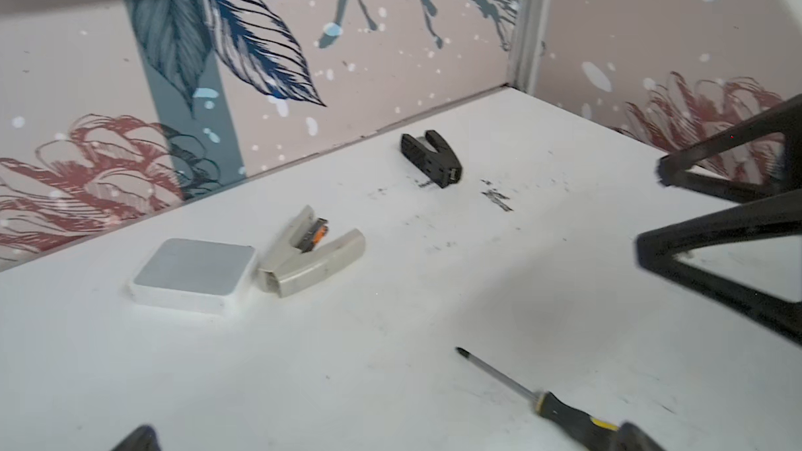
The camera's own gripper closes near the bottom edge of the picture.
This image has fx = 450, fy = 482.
1. How long is a straight line from the fingertips to the screwdriver in mm? No need to be exact. Answer in JSON.
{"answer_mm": 283}
